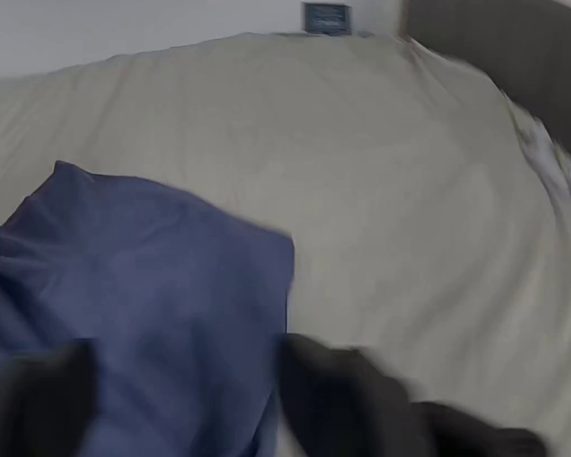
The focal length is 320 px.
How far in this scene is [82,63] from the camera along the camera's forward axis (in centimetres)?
81.9

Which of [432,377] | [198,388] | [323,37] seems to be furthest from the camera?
[323,37]

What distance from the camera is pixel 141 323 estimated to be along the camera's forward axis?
214 mm

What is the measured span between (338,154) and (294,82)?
0.965 feet

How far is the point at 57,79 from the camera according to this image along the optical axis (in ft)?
2.18

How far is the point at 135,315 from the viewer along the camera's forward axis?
8.51 inches

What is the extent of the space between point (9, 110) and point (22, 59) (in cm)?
44.8

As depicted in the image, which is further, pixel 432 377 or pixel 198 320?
pixel 432 377

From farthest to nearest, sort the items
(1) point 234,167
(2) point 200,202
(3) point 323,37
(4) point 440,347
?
(3) point 323,37
(1) point 234,167
(2) point 200,202
(4) point 440,347

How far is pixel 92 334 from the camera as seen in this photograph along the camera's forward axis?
0.20 metres

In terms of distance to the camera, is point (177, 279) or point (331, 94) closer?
point (177, 279)

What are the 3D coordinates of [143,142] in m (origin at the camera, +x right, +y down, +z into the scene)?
(-0.215, -0.134, 0.437)

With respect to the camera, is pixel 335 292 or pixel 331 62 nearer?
pixel 335 292

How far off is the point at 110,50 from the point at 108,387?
1.07 meters

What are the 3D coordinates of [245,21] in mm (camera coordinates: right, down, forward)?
(-93, -689, 906)

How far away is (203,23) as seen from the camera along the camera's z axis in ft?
2.85

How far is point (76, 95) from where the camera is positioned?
1.874 ft

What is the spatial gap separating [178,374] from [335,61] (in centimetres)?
85.1

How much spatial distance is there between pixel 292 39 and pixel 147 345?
1065mm

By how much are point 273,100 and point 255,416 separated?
1.763ft

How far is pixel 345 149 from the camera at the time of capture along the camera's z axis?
0.47 metres

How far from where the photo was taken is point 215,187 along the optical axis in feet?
1.24

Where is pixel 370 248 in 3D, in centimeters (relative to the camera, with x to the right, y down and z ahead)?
(9.3, 2.2, 34.1)
